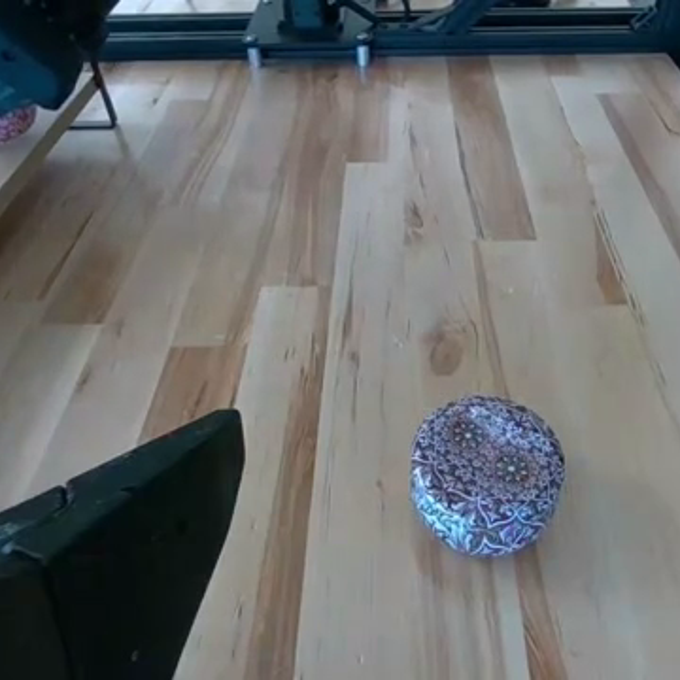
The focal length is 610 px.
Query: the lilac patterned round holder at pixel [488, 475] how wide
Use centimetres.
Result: The lilac patterned round holder at pixel [488, 475] measures 6.1 centimetres across.
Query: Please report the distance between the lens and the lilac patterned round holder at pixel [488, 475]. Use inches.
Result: In this image, the depth of the lilac patterned round holder at pixel [488, 475] is roughly 9.5 inches.
